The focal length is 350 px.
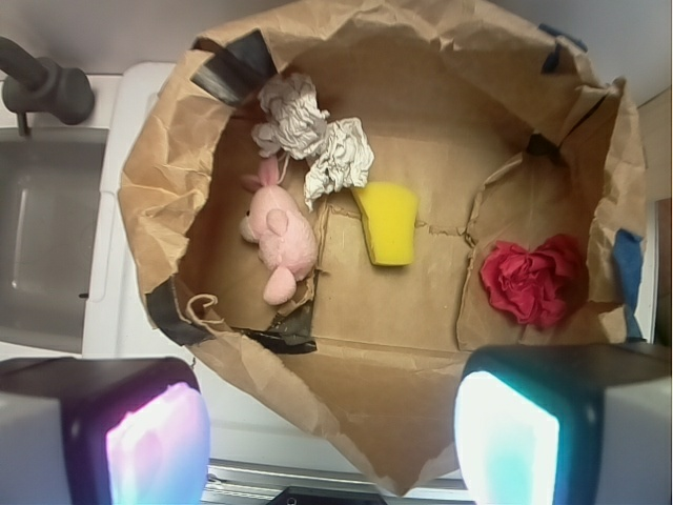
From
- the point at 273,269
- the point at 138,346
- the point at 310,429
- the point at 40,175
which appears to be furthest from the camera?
the point at 40,175

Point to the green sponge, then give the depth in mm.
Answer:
(387,221), 217 mm

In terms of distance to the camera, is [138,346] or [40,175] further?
[40,175]

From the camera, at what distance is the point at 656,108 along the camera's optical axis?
219 mm

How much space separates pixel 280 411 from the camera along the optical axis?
13.0cm

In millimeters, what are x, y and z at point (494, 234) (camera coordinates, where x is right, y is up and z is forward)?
(122, 16, 238)

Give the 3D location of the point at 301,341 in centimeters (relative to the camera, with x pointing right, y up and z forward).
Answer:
(-1.2, -5.6, 23.1)

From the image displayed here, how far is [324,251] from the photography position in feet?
0.786

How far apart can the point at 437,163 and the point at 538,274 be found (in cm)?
10.0

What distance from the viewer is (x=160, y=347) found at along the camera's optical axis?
0.243 metres

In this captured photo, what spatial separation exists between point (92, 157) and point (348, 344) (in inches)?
10.17

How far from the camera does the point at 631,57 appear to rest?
0.625 feet

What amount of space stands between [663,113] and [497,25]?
174 millimetres

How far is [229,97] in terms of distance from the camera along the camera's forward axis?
0.498 ft

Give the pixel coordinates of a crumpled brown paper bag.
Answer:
(210, 137)

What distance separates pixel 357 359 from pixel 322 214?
10.1 centimetres

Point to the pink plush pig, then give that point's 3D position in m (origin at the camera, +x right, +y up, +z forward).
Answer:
(281, 236), at (-0.022, 0.012, 0.200)

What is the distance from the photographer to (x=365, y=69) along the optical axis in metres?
0.197

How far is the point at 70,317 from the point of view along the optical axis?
0.305m

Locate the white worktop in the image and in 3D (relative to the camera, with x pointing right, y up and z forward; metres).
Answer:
[133, 315], at (-0.134, -0.041, 0.244)

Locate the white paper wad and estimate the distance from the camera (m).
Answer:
[314,137], 0.198 m

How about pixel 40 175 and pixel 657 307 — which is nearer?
pixel 657 307
